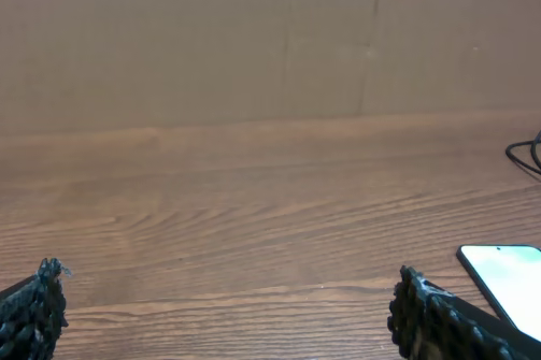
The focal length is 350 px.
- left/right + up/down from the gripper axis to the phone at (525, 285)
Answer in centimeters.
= right: 25.2 / down: 15.0
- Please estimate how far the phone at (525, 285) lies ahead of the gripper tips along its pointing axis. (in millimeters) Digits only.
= 153
